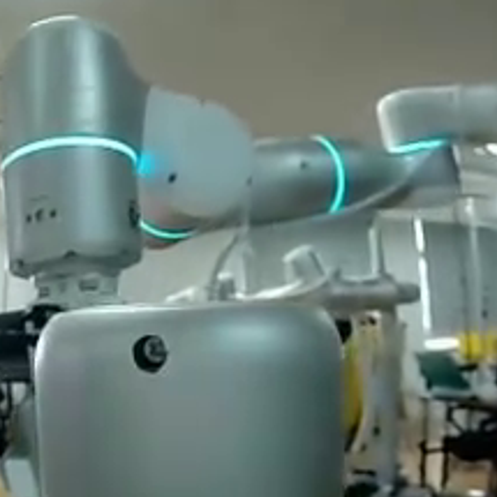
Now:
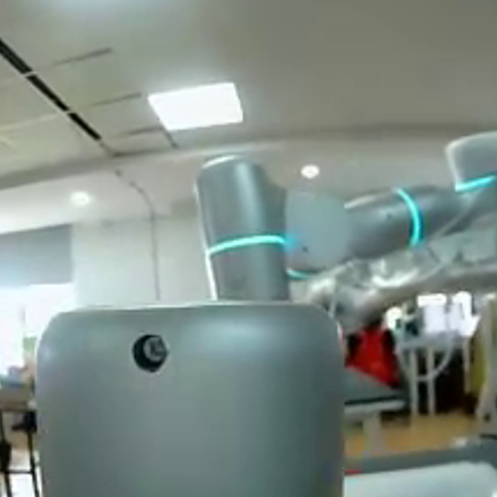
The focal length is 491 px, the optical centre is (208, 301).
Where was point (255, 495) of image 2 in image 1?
moved
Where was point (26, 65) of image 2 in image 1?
out of view
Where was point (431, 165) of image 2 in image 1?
hidden
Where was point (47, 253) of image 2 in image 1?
out of view
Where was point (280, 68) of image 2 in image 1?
[163, 63]
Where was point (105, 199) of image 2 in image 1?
out of view
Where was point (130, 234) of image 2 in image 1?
out of view
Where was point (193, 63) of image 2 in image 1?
hidden
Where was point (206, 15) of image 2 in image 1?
out of view
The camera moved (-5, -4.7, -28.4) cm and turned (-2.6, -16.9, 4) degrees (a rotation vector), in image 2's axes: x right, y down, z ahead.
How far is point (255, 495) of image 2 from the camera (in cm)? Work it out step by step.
In image 1: it moved, so can't triangulate
Depth ~ 6.6 cm
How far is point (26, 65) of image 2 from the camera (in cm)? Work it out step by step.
In image 1: out of view, so can't triangulate
Depth ~ 251.8 cm
